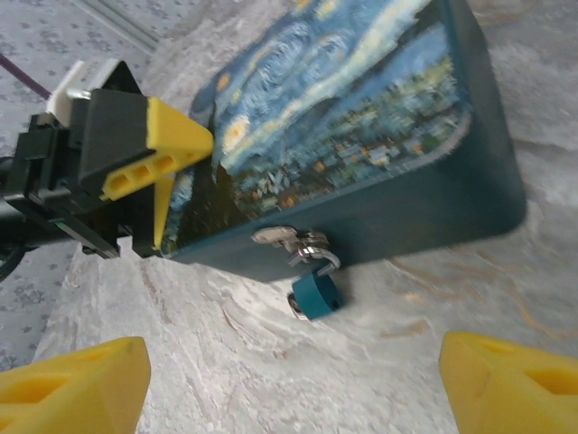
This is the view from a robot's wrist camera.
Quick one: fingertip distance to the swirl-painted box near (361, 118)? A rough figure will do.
0.08 meters
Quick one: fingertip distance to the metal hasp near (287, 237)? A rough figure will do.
0.06 meters
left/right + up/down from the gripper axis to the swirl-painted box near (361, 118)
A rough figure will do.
right 0.02 meters, up 0.05 meters
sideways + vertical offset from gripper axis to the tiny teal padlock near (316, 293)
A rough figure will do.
right 0.01 meters, down 0.04 meters
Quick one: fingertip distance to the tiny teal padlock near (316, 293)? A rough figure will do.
0.09 meters
